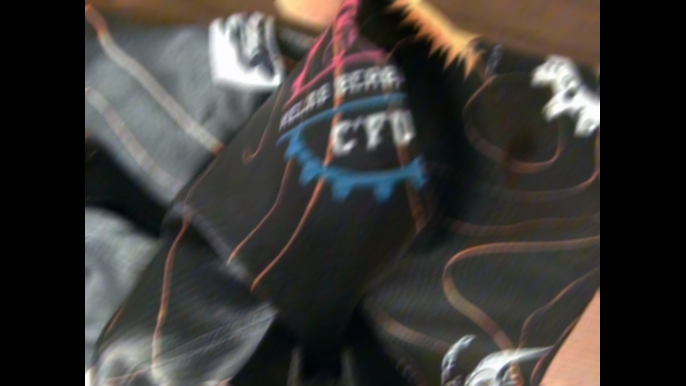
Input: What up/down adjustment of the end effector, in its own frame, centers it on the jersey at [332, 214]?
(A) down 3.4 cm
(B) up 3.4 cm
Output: (B)
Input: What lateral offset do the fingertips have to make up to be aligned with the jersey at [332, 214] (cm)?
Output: right 0.3 cm
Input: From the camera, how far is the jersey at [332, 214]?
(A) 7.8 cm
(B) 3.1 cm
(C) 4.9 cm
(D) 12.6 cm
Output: (A)
